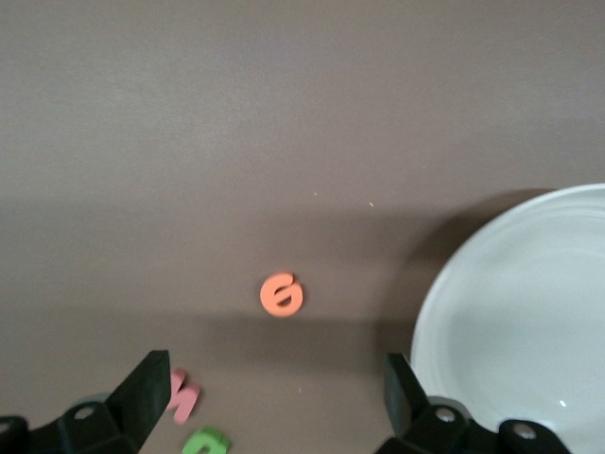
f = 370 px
Looking through the camera, the spot at (480, 192) is about 21 centimeters away.
In this image, the depth of the spot at (73, 296) is roughly 23 centimeters.
The segment joining the spot at (187, 345) and the spot at (480, 192) has a length of 21 centimeters.
Looking through the camera, the spot at (187, 345) is about 24 centimeters away.
Relative to the camera, the spot at (269, 271) sits at a depth of 23 centimeters.
The z-distance from the camera to the spot at (449, 330) is 22 centimeters.
